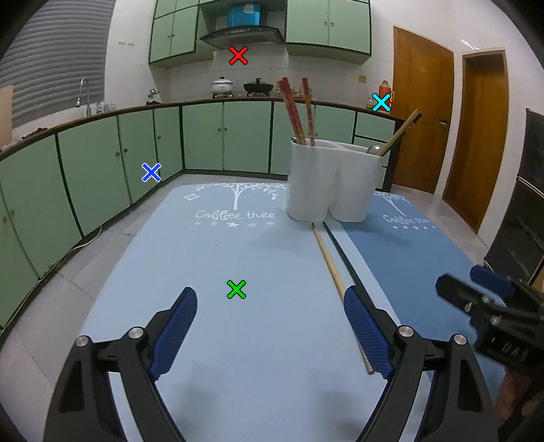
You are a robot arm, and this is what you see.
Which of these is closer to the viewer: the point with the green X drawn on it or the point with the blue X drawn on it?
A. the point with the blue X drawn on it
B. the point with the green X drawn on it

B

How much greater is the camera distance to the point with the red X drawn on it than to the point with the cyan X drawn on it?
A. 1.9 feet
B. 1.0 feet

B

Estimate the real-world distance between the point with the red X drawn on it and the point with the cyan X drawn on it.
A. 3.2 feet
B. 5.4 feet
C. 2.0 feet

B

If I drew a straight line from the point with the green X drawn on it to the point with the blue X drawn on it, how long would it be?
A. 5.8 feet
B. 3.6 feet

A

